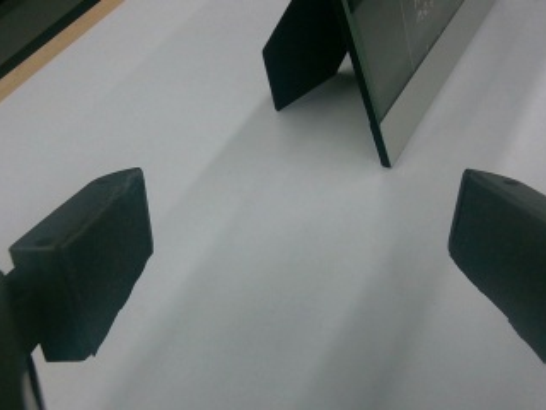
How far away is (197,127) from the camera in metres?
0.245

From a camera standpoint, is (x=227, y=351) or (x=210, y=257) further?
(x=210, y=257)

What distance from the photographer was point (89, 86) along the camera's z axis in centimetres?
31.1

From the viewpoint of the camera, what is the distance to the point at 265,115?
23.4 cm

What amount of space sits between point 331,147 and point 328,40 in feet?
0.218

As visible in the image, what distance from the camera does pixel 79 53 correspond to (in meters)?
0.351

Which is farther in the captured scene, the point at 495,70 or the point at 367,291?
the point at 495,70

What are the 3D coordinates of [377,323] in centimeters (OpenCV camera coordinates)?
(4.2, 4.7, 14.7)

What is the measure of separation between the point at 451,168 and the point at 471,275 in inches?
4.02

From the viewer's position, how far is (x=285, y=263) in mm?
172

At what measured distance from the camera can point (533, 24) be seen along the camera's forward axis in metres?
0.218

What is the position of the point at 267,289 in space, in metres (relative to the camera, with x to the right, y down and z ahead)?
(-0.003, 0.038, 0.168)

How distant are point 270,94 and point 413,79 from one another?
94 mm

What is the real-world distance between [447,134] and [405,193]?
44 millimetres

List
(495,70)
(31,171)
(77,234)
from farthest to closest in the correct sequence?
(31,171) > (495,70) > (77,234)

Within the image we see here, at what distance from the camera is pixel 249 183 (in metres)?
0.205

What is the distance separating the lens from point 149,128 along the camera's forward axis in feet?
0.842
